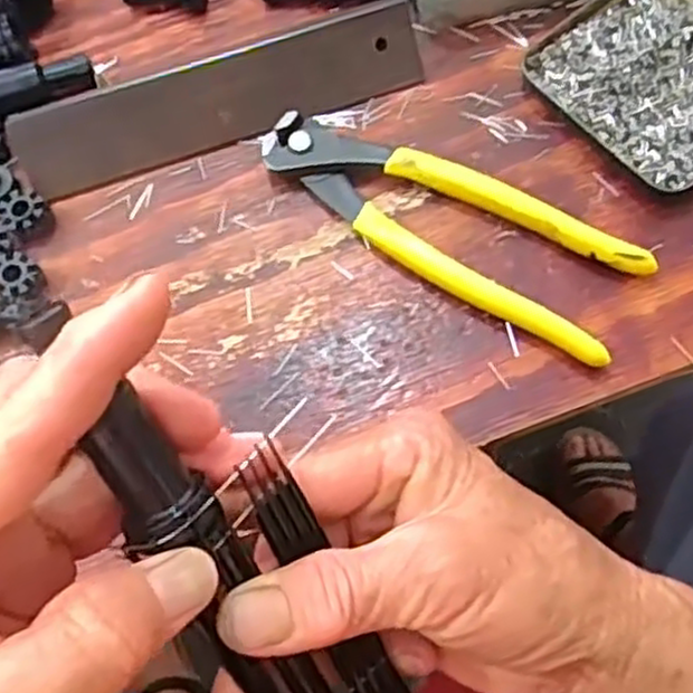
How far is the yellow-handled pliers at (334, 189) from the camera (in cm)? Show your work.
Edges: (296, 112), (617, 271)
True span parallel to the image plane ≈ 14.7 cm
Apparent span = √((617 - 296)² + (271 - 112)²) = 358 px
Focal length ≈ 830 px
Depth = focal length × true span / apparent span = 830 × 14.7 / 358 = 34.1 cm
